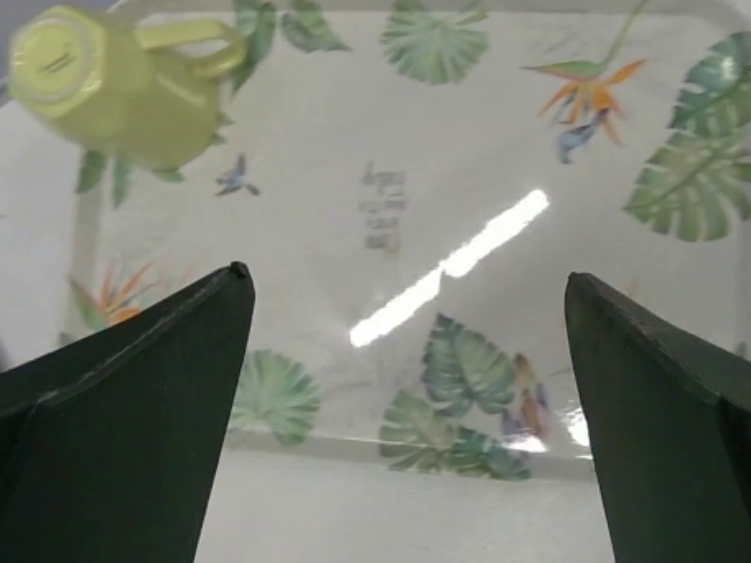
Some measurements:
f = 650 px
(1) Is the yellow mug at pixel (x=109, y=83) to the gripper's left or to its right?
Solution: left
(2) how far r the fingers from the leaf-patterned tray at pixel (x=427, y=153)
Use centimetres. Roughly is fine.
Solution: 28
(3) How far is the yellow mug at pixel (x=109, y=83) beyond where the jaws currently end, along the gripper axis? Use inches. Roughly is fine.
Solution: 7
